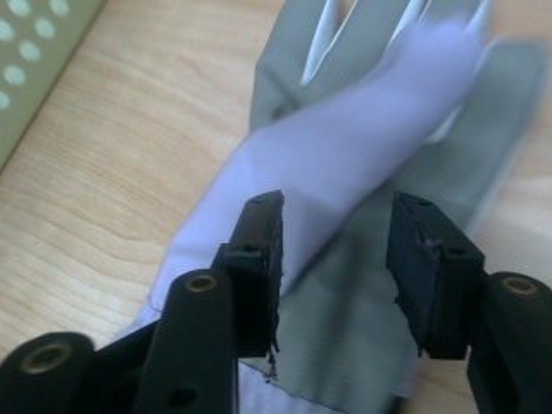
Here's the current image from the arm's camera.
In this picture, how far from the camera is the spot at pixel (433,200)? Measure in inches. 5.0 in
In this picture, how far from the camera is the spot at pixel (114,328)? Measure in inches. 6.8 in
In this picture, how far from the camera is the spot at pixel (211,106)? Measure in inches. 7.6 in
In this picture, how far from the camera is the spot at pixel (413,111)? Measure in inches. 4.3 in
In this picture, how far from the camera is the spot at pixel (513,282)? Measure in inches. 2.6 in
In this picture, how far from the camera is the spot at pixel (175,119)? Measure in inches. 7.7 in
